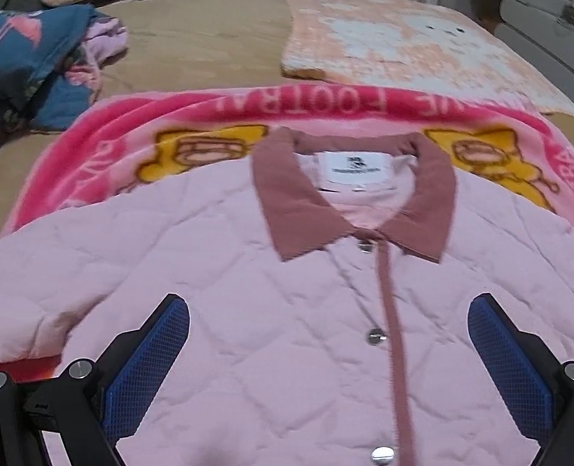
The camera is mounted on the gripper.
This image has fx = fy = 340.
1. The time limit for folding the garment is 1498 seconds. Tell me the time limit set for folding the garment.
The time limit for folding the garment is 1498 seconds.
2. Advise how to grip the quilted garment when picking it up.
Pinch a fold of fabric gently
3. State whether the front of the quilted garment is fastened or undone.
Fastened
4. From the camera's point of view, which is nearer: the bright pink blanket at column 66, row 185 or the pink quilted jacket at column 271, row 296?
The pink quilted jacket
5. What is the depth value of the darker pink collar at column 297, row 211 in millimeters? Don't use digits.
Three hundred forty-one millimetres
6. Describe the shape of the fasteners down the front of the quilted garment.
Small and round
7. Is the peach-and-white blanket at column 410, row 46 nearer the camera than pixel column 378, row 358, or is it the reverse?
Pixel column 378, row 358
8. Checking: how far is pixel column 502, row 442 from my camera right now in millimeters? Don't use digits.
One hundred ninety millimetres
